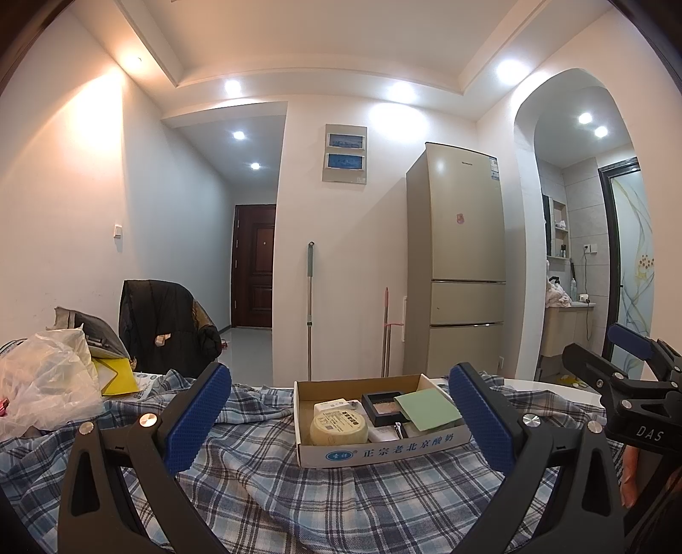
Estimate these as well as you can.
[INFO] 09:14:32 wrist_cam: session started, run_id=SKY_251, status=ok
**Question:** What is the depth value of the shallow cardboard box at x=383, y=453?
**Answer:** Around 26.7 cm.

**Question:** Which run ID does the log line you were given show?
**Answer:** The run ID in the log line is SKY_251.

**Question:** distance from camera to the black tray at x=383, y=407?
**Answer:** Around 37.4 cm.

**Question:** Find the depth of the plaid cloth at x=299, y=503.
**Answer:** Around 19.6 cm.

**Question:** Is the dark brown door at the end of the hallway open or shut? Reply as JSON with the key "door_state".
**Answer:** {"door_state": "shut"}

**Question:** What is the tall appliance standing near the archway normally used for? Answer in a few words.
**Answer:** Keeping food cold

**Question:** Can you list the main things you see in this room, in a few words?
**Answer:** Fridge, chair, cardboard box, plaid cloth, plastic bag, doors

